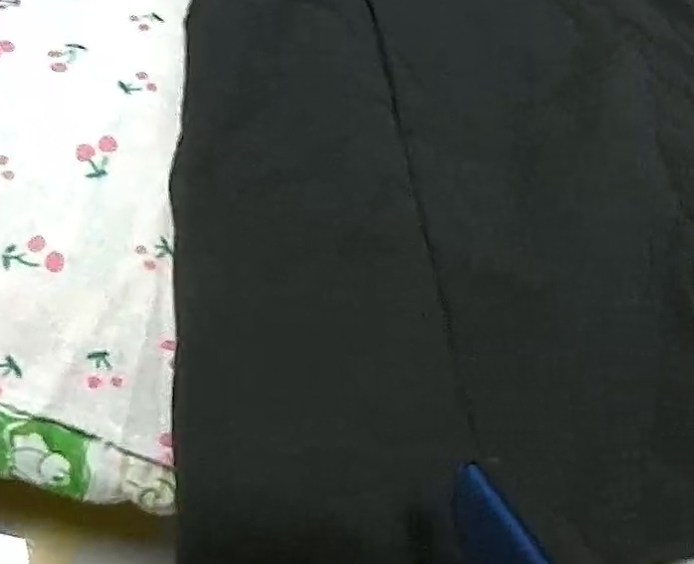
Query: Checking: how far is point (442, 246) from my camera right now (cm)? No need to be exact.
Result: Estimated at 23 cm.
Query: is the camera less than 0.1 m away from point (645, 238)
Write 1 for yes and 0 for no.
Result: 0
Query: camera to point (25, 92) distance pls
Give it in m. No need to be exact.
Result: I'd say 0.20 m.
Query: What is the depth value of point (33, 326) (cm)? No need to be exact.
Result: 18 cm from the camera.
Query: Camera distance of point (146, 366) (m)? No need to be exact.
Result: Close to 0.19 m.
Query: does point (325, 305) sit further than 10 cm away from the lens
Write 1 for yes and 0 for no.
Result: 1
